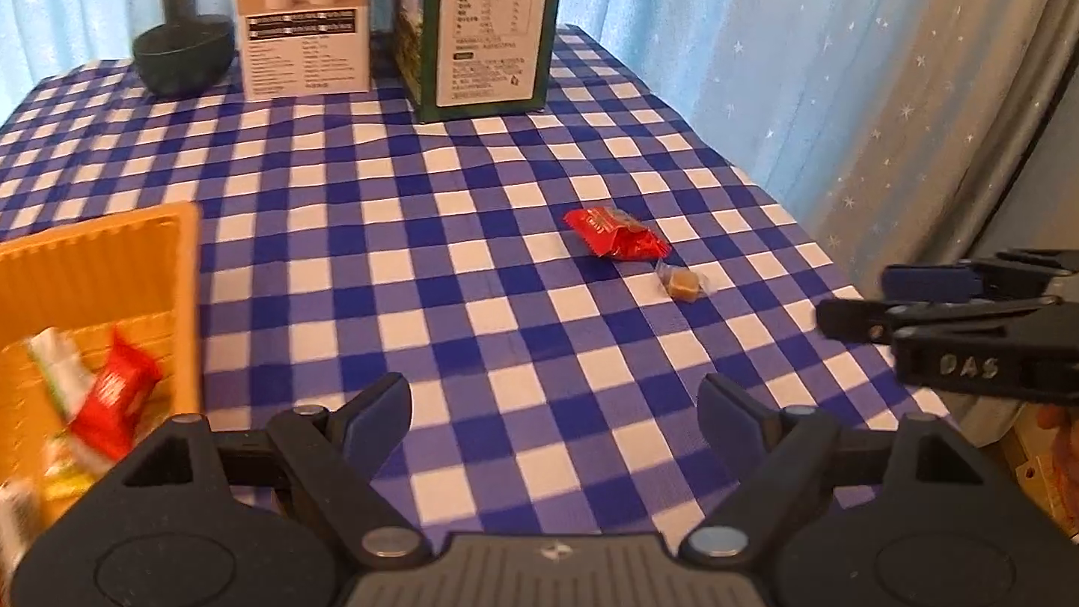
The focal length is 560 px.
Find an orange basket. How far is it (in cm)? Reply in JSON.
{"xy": [127, 270], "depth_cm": 27.3}
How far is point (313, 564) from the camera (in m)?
0.053
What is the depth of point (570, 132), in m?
0.518
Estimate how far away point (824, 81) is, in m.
0.895
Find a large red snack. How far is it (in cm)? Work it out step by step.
Position in the image: (609, 233)
Edges: (567, 224), (667, 244)
Size in pixels = √((667 - 567)² + (244 - 224)²) = 102 px
Real size ≈ 7.5 cm
Depth = focal length × real size / size in pixels = 560 × 7.5 / 102 = 41.2 cm
